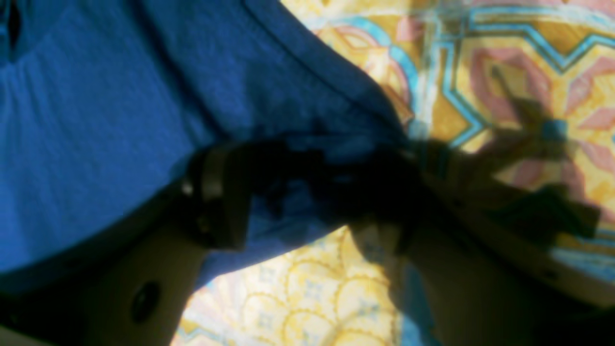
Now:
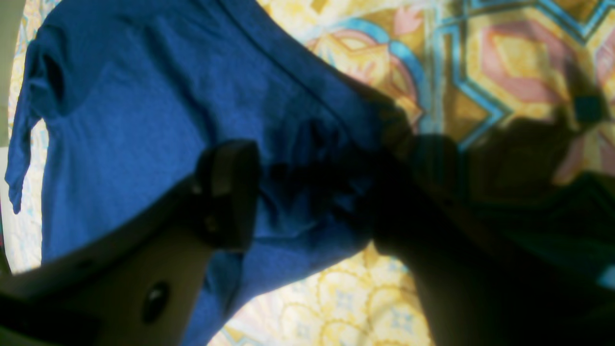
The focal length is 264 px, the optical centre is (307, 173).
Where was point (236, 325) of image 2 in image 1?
[190, 316]
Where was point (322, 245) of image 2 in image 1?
[301, 232]
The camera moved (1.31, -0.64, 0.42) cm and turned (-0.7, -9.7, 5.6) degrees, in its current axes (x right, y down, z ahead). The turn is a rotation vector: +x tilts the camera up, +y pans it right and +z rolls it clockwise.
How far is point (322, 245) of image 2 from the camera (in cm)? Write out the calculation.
Same point in image 1: (301, 232)
Lens distortion: small
Without the rotation = (301, 232) rotated by (0.7, 9.7, -5.6) degrees = (352, 227)
Parallax in x = 352 - 322 = 30 px
Pixels from centre = 352 - 307 = 45 px
Depth = (focal length · move right - pixels from centre · move ahead) / parallax = (264 · 1.31 - 45 · 0.42) / 30 = (345.84 - 18.9) / 30 = 326.94 / 30 = 10.9 cm
